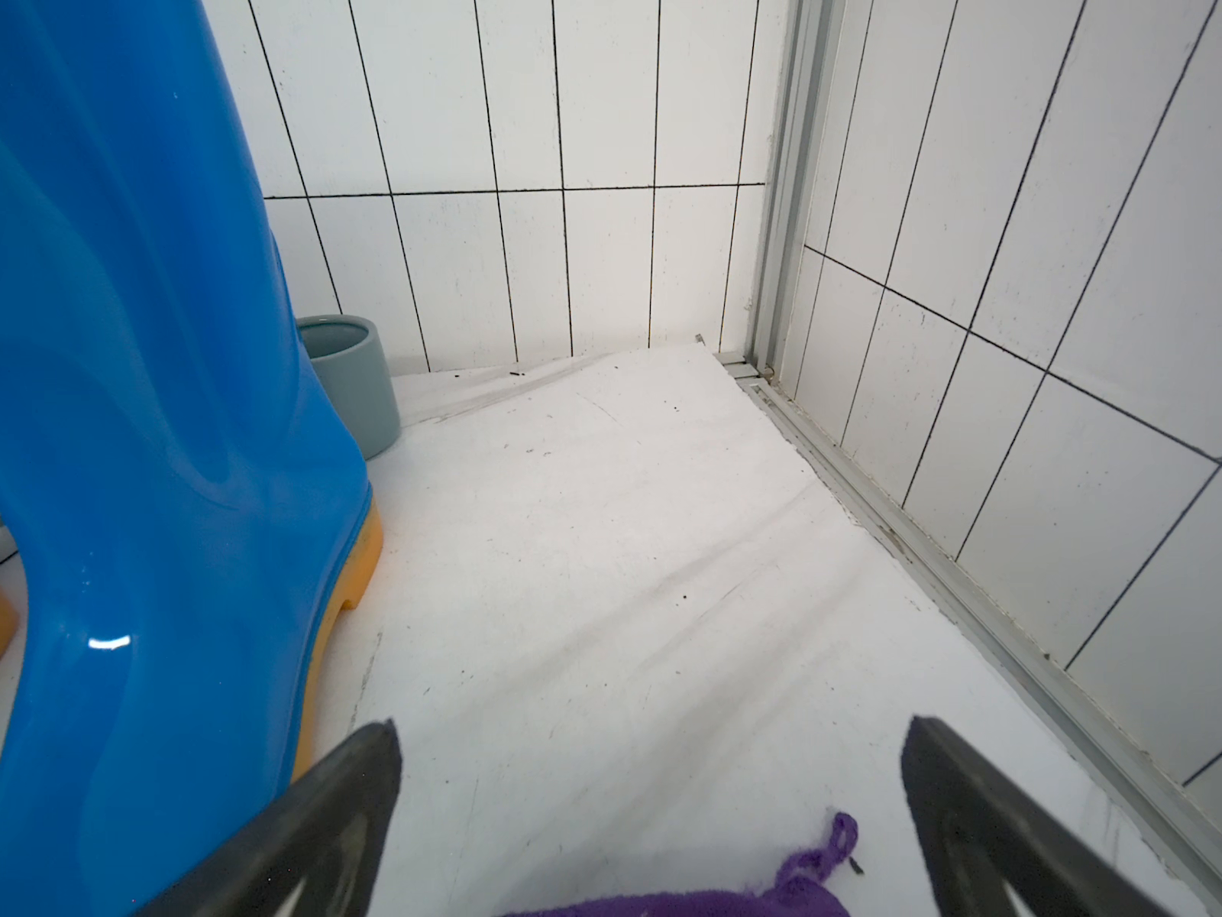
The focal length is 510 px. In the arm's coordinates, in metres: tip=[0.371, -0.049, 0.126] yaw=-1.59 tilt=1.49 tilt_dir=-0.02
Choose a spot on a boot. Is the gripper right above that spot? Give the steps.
Boot: at (150, 437)
Spot straight below the gripper: below the picture
Offset right in the picture: about -0.160 m
Offset up in the picture: about 0.085 m
Picture right, in the arm's axes = (cos(yaw), sin(yaw)) = (cos(-1.59), sin(-1.59)) = (-0.019, -1.000)
Picture up, in the arm's axes = (-sin(yaw), cos(yaw)) = (1.000, -0.019)
Move = offset right * picture right + offset up * picture up = -0.160 * (-0.019, -1.000) + 0.085 * (1.000, -0.019) = (0.088, 0.158) m
Goal = tip + move = (0.371, -0.049) + (0.088, 0.158) = (0.459, 0.109) m
Distance to move = sqrt(0.088^2 + 0.158^2) = 0.181 m
Lined up (within 0.02 m)? 0.181 >= 0.02, so no
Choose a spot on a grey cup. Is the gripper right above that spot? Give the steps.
Grey cup: at (349, 364)
Spot straight below the gripper: below the picture
Offset right in the picture: about -0.190 m
Offset up in the picture: about 0.245 m
Picture right, in the arm's axes = (cos(yaw), sin(yaw)) = (cos(-1.59), sin(-1.59)) = (-0.019, -1.000)
Picture up, in the arm's axes = (-sin(yaw), cos(yaw)) = (1.000, -0.019)
Move = offset right * picture right + offset up * picture up = -0.190 * (-0.019, -1.000) + 0.245 * (1.000, -0.019) = (0.249, 0.185) m
Goal = tip + move = (0.371, -0.049) + (0.249, 0.185) = (0.620, 0.136) m
Distance to move = sqrt(0.249^2 + 0.185^2) = 0.310 m
Lined up (within 0.02 m)? 0.310 >= 0.02, so no
